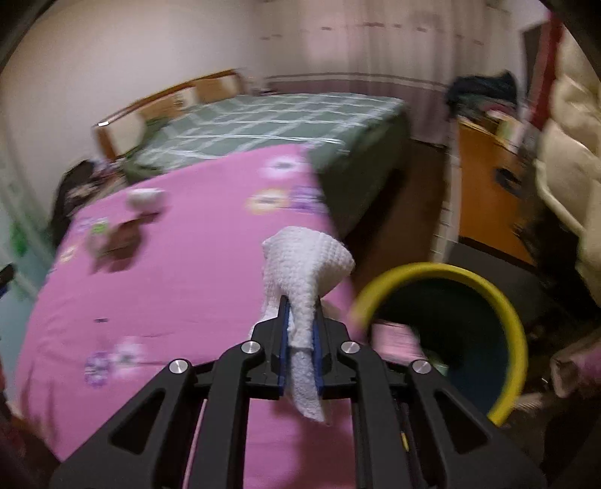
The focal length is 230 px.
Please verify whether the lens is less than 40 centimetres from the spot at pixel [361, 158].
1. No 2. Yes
1.

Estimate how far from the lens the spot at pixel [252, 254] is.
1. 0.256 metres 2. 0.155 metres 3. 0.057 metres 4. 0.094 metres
1.

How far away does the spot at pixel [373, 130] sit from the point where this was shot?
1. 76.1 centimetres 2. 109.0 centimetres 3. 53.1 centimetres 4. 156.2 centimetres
2.

